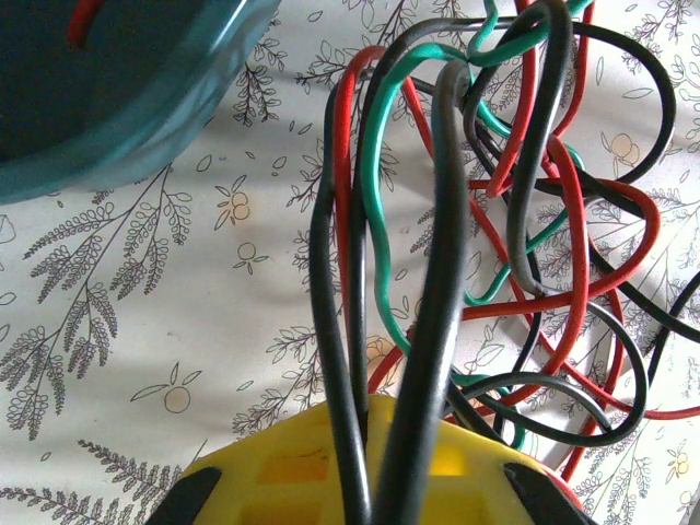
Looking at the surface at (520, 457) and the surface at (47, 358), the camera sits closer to the surface at (520, 457).
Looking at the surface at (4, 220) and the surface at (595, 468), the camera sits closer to the surface at (4, 220).
